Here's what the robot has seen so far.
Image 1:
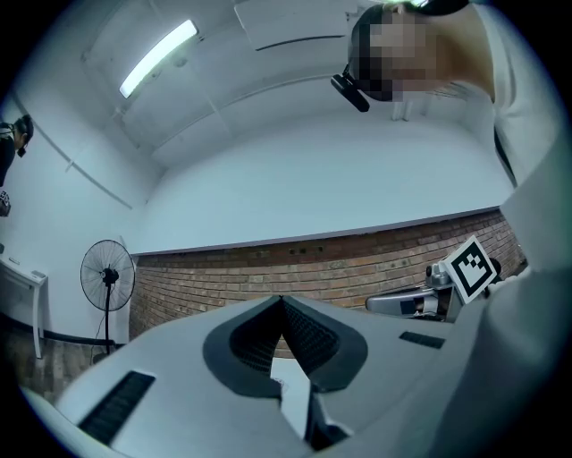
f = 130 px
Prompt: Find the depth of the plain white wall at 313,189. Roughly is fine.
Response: Somewhere near 39in.

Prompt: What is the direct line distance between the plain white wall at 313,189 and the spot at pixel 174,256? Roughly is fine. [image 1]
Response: Close to 64in.

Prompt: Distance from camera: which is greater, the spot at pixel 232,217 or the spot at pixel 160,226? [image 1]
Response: The spot at pixel 160,226 is the farther one.

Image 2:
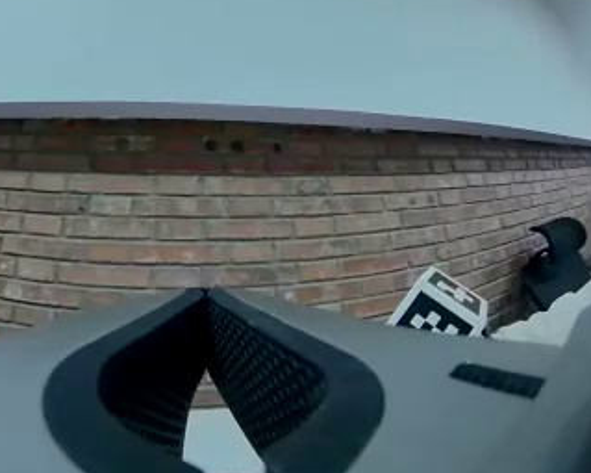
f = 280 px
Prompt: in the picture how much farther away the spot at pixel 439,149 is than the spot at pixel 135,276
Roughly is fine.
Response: The gap is 17in.

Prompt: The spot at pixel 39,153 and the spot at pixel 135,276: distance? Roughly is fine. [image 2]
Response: Approximately 18in.

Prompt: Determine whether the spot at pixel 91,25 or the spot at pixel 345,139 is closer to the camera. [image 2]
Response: The spot at pixel 91,25 is the nearer one.

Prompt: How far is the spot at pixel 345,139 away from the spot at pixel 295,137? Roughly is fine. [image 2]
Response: 7in or so.

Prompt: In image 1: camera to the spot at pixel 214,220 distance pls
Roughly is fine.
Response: It's roughly 43in from the lens.

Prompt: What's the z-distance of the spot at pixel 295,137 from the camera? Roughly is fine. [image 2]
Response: The depth is 33in.

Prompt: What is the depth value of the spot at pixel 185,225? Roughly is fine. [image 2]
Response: 28in, roughly.

